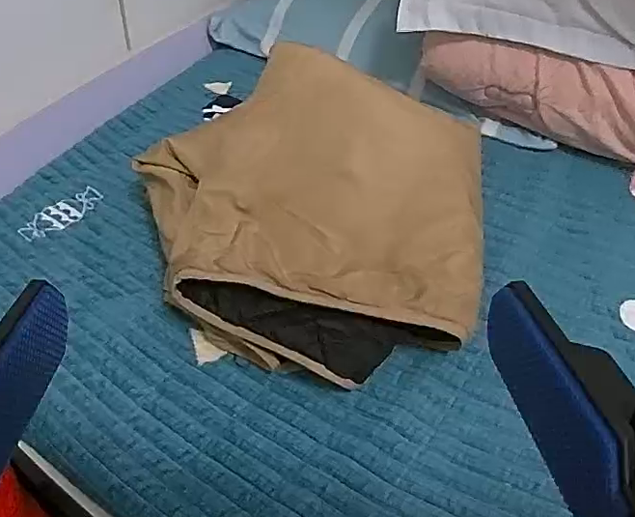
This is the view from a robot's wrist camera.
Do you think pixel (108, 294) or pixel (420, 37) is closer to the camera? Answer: pixel (108, 294)
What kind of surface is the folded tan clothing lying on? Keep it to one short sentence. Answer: It's lying on a bed with a teal quilted cover.
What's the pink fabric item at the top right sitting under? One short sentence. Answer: It's partly under a white fabric item that looks like a pillow.
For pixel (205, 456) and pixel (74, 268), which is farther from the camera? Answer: pixel (74, 268)
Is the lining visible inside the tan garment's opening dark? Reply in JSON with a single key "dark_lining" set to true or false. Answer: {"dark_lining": true}
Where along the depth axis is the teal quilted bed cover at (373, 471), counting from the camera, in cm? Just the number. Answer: 38.5
